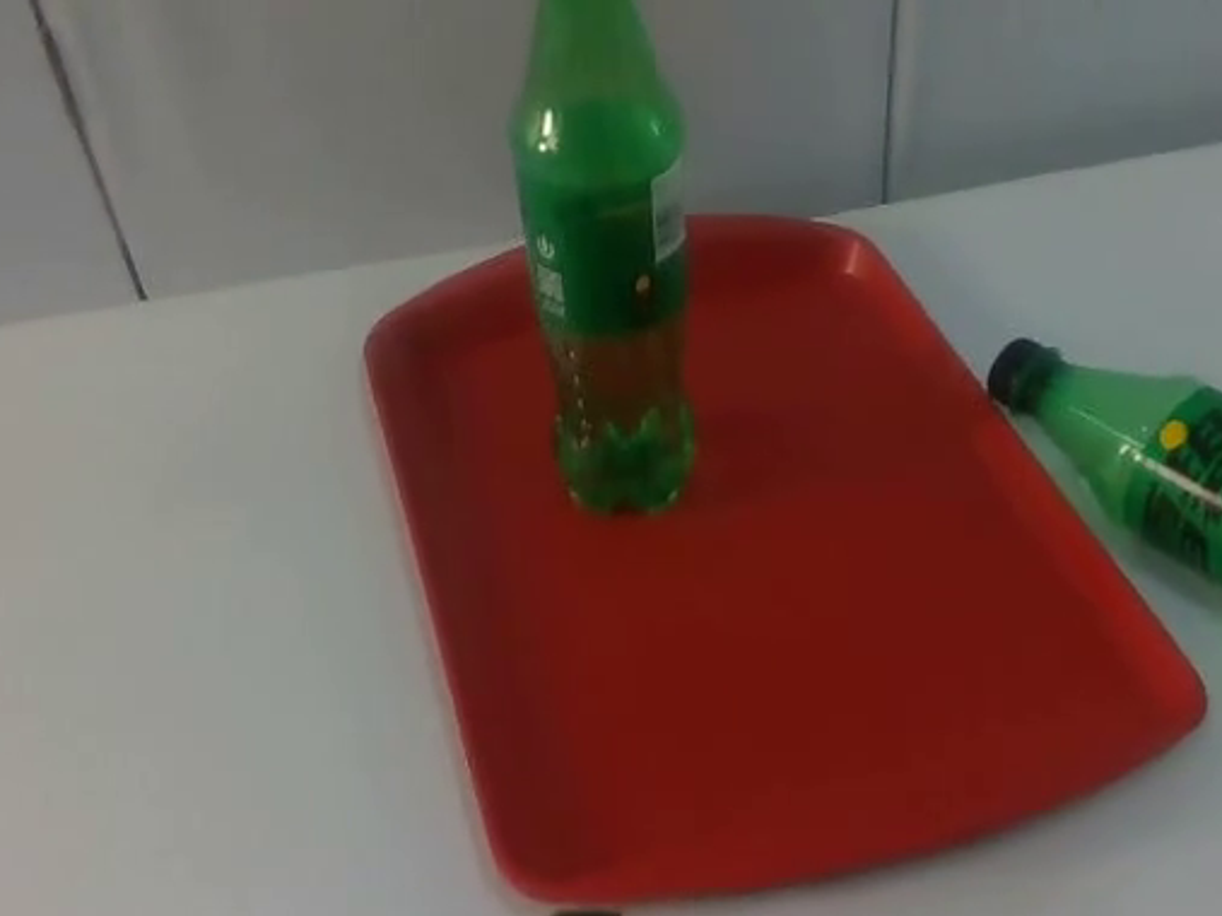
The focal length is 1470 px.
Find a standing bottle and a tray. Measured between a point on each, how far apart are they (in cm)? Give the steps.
Standing bottle: pixel (603, 268), depth ≈ 52.0 cm
Tray: pixel (849, 697), depth ≈ 53.7 cm
Difference across the image ≈ 17.6 cm
Depth difference = 53.7 - 52.0 = 1.7 cm
Total distance = √(difference across the image² + depth difference²) = √(17.6² + 1.7²) = 17.7 cm
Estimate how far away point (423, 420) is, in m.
0.66
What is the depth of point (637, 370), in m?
0.56
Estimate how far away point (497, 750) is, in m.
0.52
